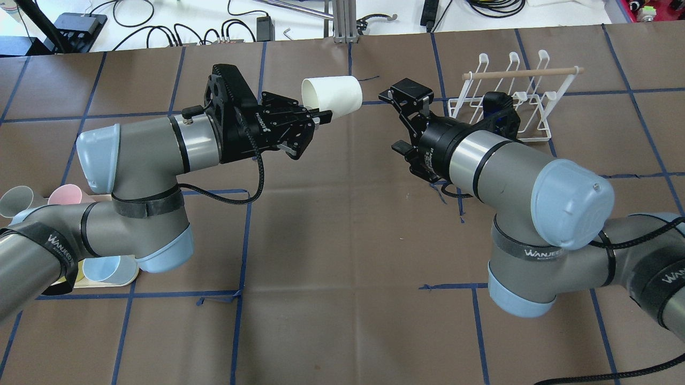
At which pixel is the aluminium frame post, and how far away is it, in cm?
(344, 11), 97.0 cm
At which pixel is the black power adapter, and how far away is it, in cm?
(265, 28), 120.8 cm
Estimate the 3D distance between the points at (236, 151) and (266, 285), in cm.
39.3
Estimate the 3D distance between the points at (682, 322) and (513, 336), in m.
0.429
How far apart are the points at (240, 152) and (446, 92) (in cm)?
66.6
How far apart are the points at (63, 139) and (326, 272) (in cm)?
79.4
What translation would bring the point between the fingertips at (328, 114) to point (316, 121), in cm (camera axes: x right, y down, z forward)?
-1.6, 1.7, -3.6
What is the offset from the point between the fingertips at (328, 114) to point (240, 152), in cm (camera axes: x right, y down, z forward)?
-11.4, 7.0, -9.2
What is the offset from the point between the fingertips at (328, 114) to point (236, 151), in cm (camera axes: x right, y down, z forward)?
-11.8, 6.8, -9.5
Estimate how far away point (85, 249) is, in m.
0.479
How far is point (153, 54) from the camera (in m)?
1.099
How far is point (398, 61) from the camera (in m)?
1.035
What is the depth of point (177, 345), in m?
0.760
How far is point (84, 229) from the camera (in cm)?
47.1
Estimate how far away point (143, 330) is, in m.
0.774
